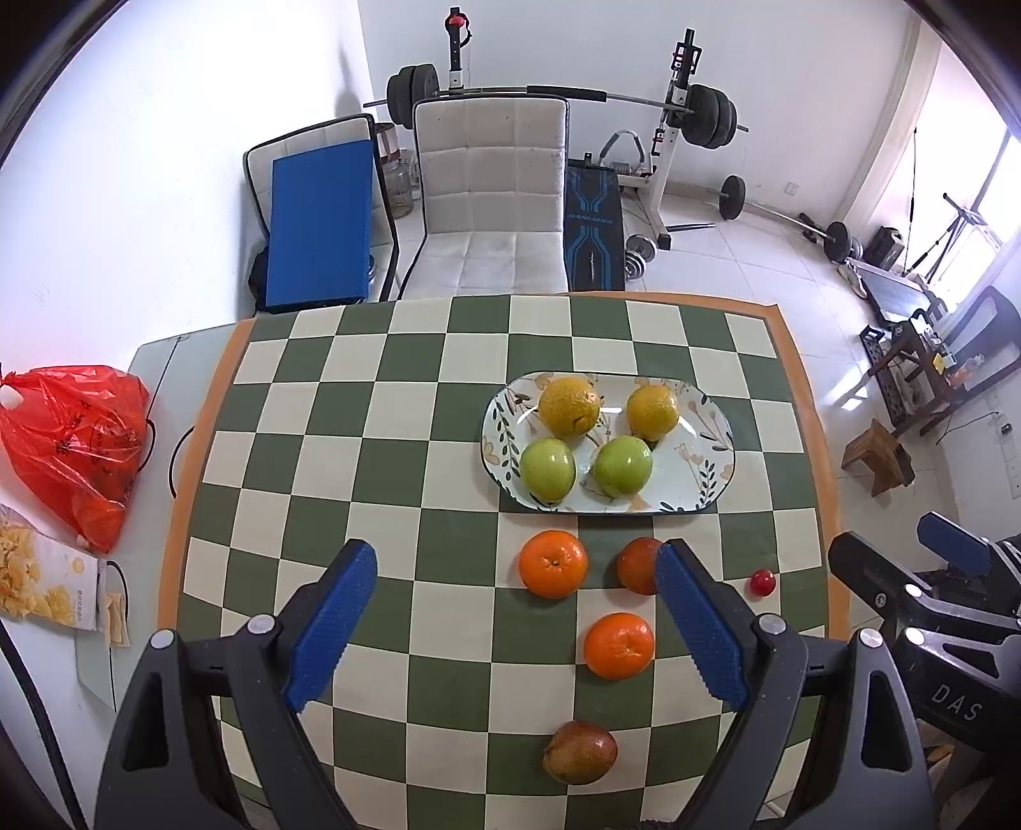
Query: If the photo were flipped horizontally, which side would the oval floral plate at 693,462 be on, right or left?
Result: left
Query: If the oval floral plate at 693,462 were knocked straight sideways toward the farther of the photo's left and right edges, which edge would it head for, left or right?
Result: left
